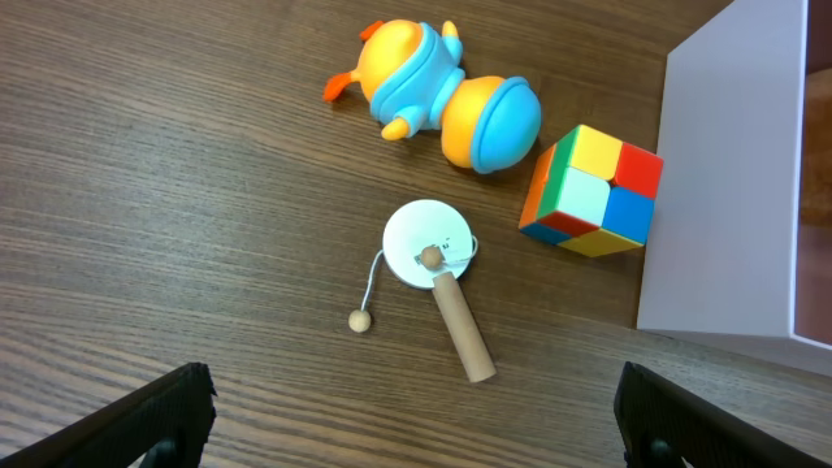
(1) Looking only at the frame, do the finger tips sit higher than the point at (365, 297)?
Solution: no
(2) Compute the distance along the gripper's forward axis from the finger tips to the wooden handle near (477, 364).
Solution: 9.6cm
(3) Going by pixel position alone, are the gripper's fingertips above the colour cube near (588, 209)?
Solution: no
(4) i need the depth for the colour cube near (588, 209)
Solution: 20.8cm
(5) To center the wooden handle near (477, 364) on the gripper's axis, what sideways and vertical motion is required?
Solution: right 3.2cm, then down 8.4cm
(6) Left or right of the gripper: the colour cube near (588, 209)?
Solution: right
